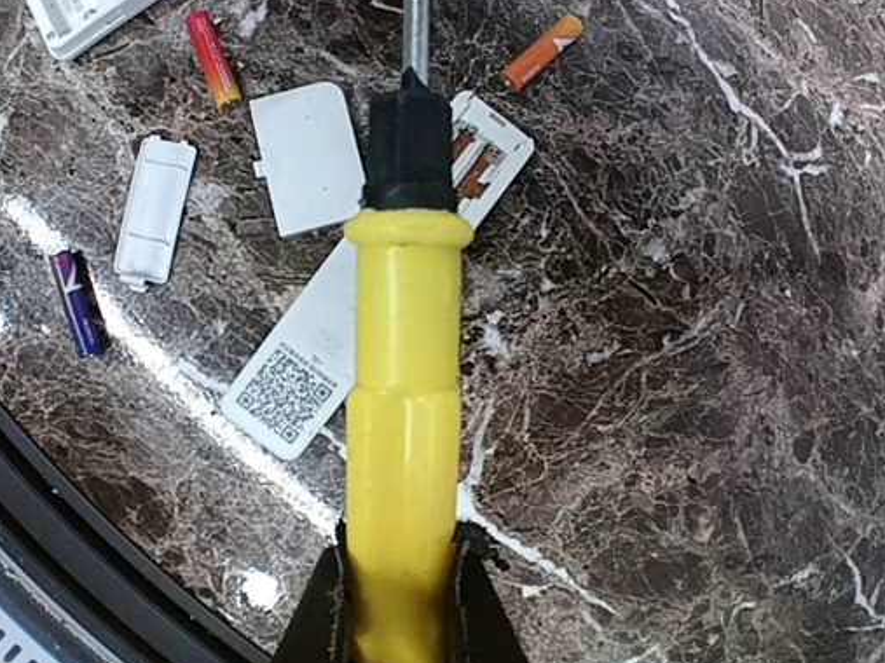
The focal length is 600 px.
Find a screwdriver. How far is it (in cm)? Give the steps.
Pixel: (407, 234)
Edges: (358, 268), (461, 268)
Span in the image = 461 − 358 = 103 px
Real span ≈ 1.5 cm
Distance from the camera = focal length × real span ÷ span in the image = 600 × 1.5 ÷ 103 = 8.7 cm
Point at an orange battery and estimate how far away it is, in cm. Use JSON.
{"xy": [566, 32], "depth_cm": 22.6}
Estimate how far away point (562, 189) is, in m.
0.234
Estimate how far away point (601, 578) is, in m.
0.234
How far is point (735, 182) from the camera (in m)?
0.240
